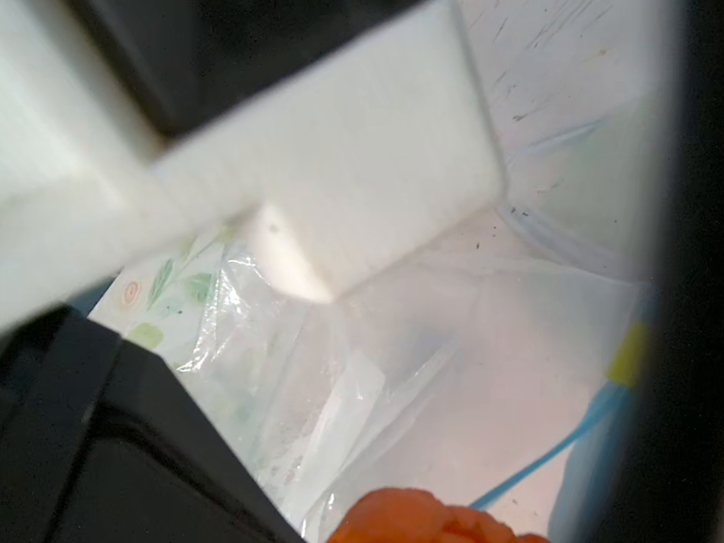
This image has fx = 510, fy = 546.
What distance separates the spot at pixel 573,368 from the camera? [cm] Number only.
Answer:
24.9
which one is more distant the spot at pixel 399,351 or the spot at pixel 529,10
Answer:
spot at pixel 529,10
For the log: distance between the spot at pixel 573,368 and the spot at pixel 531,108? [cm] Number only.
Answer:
17.0
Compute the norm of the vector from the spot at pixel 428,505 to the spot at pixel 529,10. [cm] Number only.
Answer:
37.9
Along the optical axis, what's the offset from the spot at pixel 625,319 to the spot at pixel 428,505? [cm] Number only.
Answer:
-16.4
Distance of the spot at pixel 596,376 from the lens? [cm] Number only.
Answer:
24.1
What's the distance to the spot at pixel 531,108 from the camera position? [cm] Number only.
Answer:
34.2
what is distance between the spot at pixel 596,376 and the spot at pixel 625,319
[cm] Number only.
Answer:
3.1
